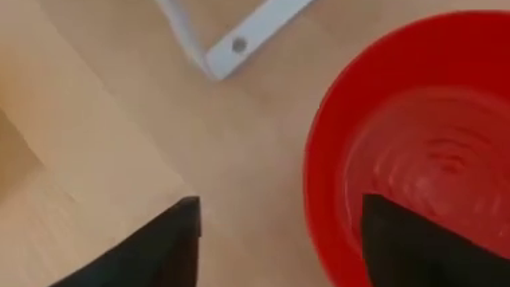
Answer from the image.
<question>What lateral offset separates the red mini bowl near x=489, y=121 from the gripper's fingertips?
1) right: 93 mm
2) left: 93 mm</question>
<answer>1</answer>
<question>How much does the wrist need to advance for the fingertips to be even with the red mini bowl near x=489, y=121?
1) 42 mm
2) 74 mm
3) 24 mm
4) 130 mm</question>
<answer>2</answer>
